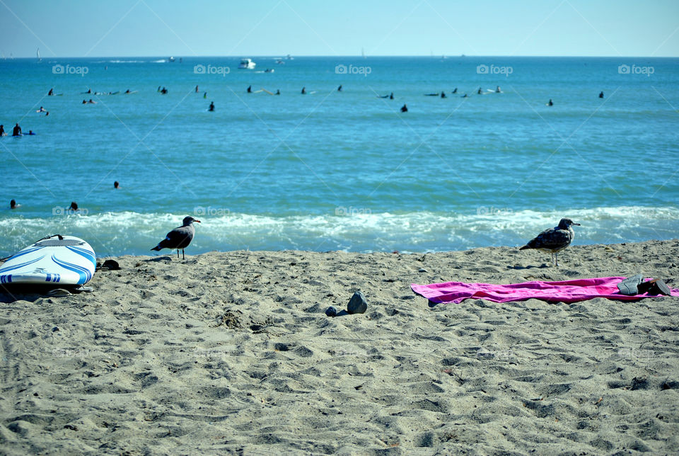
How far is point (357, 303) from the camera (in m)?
6.641
